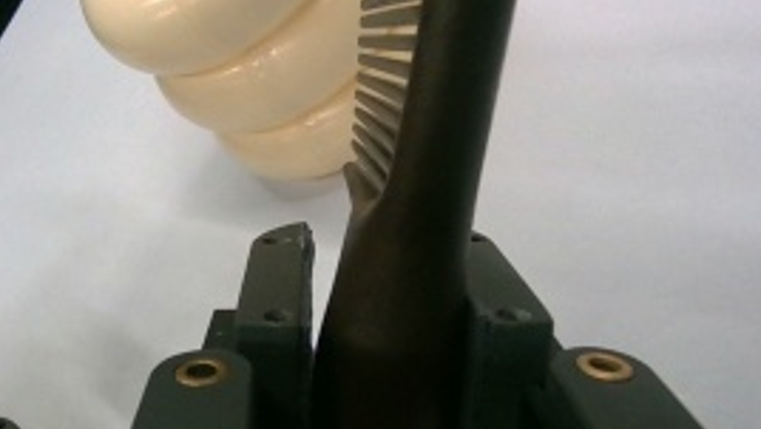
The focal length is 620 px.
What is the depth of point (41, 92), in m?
0.43
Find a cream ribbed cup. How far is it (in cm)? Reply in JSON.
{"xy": [234, 49], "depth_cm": 18.2}
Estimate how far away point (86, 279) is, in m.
0.31
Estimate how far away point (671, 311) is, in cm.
15.8
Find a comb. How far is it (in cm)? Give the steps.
Position in the image: (418, 234)
Edge pixels: (337, 280), (464, 295)
Apparent size = sqrt((464 - 337)^2 + (295 - 280)^2) = 128 px
True size: about 1.7 cm
Depth = focal length * true size / apparent size = 620 * 1.7 / 128 = 8.2 cm
